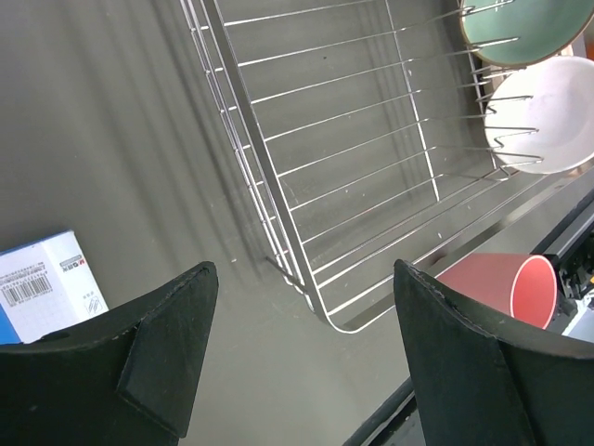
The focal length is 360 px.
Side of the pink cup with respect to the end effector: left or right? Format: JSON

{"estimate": "right"}

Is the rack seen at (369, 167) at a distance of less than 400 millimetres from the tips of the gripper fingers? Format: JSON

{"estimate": true}

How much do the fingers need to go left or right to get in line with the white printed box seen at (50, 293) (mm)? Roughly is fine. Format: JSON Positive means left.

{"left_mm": 161}

